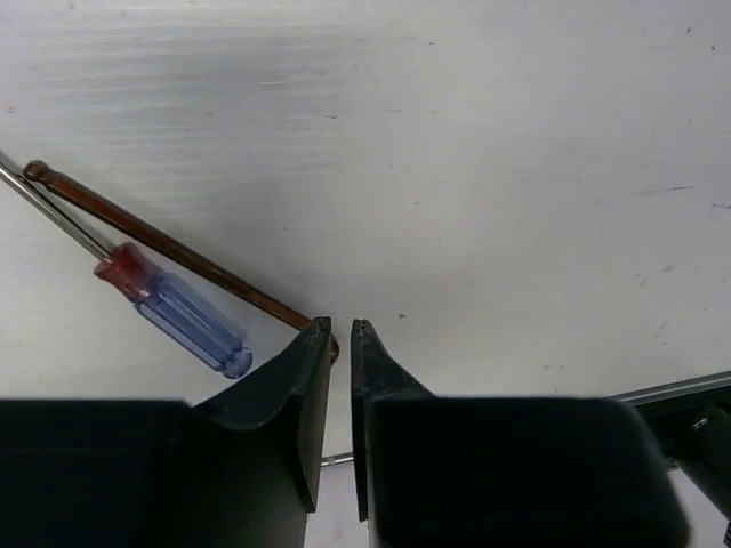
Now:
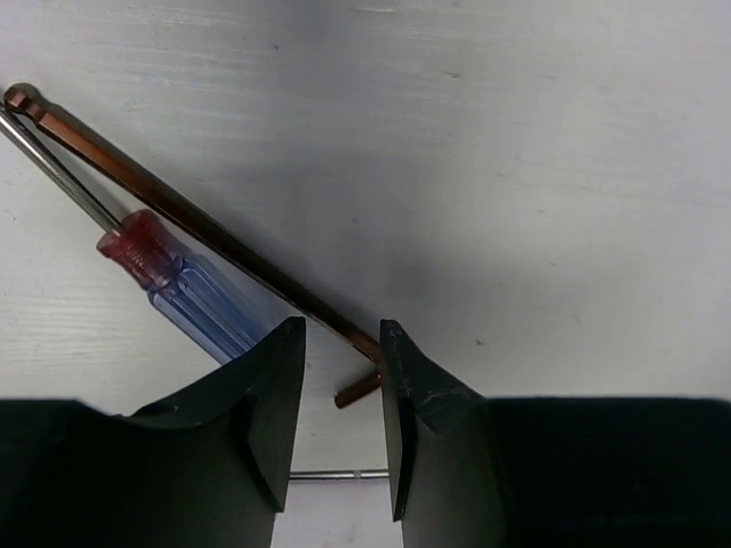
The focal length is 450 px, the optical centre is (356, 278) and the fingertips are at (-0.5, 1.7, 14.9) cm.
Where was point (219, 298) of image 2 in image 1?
[191, 303]
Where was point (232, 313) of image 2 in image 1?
[202, 314]
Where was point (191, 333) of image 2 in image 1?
[171, 333]
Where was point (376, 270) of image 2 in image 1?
[307, 264]
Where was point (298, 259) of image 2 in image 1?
[246, 264]
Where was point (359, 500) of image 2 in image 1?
[337, 490]
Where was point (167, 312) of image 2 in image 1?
[151, 316]
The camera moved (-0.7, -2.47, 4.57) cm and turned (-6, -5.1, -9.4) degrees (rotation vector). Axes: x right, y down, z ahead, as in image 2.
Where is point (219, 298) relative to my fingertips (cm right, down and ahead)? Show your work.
Same point in image 1: (191, 303)
Lens distortion: small
Without the rotation = (191, 303) rotated by (6, 5.1, 9.4) degrees = (237, 233)
Shift in y = 233 - 298 = -65 px
Pixels from centre = 233 - 278 = -45 px
Depth = (focal length * move down - pixels from centre * move ahead) / shift = (450 * (-2.47) - (-45) * 4.57) / (-65) = (-1111.5 - (-205.65)) / (-65) = -905.85 / (-65) = 13.9 cm
Right of the camera = (x - centre x) * depth / focal length = (219 - 356) * 13.9 / 450 = -4.2 cm
Down from the camera = (y - centre y) * depth / focal length = (298 - 278) * 13.9 / 450 = 0.6 cm
Offset = (right, down, depth) - fingertips = (-4.2, 0.6, 13.9) - (-0.5, 1.7, 14.9) = (-3.7, -1.1, -1.0) cm
Between the fingers? maybe
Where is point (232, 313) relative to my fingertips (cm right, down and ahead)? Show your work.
Same point in image 1: (202, 314)
Lens distortion: small
Without the rotation = (202, 314) rotated by (6, 5.1, 9.4) degrees = (246, 245)
Shift in y = 245 - 313 = -68 px
Pixels from centre = 245 - 278 = -33 px
Depth = (focal length * move down - pixels from centre * move ahead) / shift = (450 * (-2.47) - (-33) * 4.57) / (-68) = (-1111.5 - (-150.81)) / (-68) = -960.69 / (-68) = 14.1 cm
Right of the camera = (x - centre x) * depth / focal length = (232 - 356) * 14.1 / 450 = -3.9 cm
Down from the camera = (y - centre y) * depth / focal length = (313 - 278) * 14.1 / 450 = 1.1 cm
Offset = (right, down, depth) - fingertips = (-3.9, 1.1, 14.1) - (-0.5, 1.7, 14.9) = (-3.4, -0.6, -0.8) cm
Between the fingers? maybe
